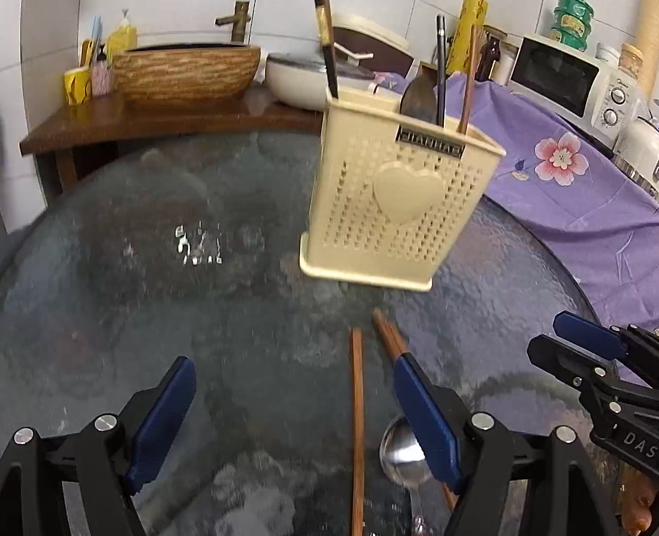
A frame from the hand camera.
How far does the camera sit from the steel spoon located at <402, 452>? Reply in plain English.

Judging by eye, the steel spoon located at <402, 452> is 16.6 centimeters from the camera.

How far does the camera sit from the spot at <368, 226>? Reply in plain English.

Judging by eye, the spot at <368, 226> is 25.7 centimeters from the camera.

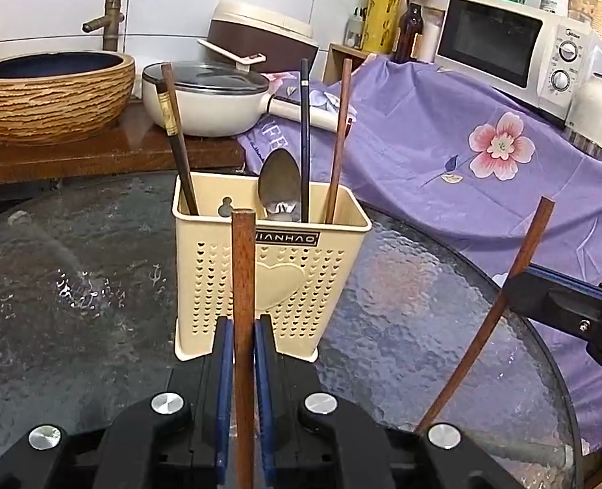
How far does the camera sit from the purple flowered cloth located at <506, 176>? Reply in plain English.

Judging by eye, the purple flowered cloth located at <506, 176> is 77.5 centimeters from the camera.

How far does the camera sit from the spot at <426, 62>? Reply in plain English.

Judging by eye, the spot at <426, 62> is 105.9 centimeters from the camera.

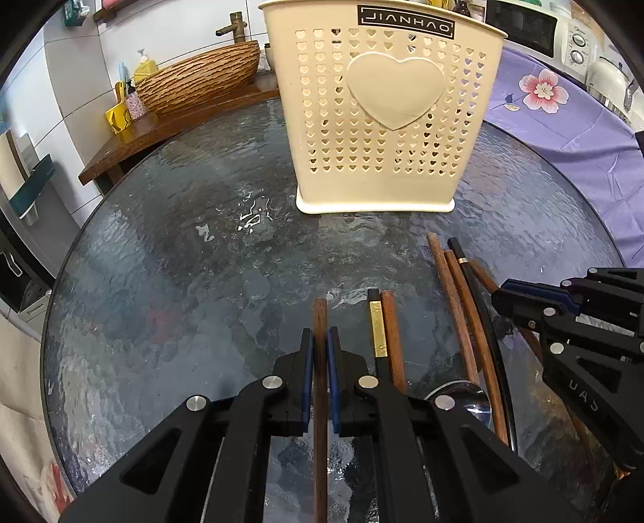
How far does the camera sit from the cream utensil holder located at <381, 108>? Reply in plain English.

Judging by eye, the cream utensil holder located at <381, 108> is 11.7 centimeters from the camera.

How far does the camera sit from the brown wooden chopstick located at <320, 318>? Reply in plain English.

Judging by eye, the brown wooden chopstick located at <320, 318> is 13.4 centimeters from the camera.

